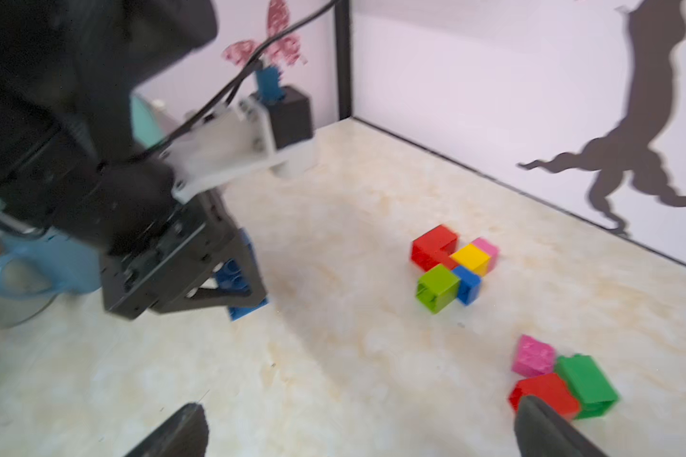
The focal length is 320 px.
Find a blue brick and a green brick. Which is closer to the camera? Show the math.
Blue brick: pixel (470, 281), depth ≈ 36.9 cm
Green brick: pixel (579, 371), depth ≈ 29.1 cm
Compare the depths: 29.1 < 36.9
Closer to the camera: green brick
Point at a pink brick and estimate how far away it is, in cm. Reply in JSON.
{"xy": [534, 363], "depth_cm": 30.9}
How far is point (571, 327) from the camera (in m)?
0.361
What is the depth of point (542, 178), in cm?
56.5
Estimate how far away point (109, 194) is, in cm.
15.4
